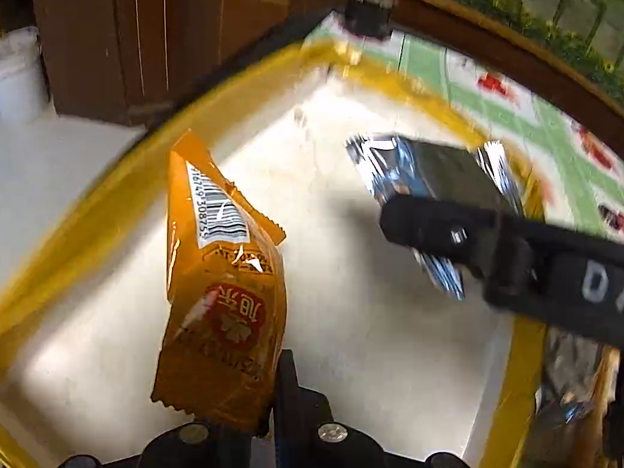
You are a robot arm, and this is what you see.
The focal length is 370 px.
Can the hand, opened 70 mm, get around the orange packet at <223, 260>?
yes

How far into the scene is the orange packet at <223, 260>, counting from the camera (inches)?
4 in

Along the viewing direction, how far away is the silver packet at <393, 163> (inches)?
5 in

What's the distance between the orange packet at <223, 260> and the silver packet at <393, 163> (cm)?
8 cm

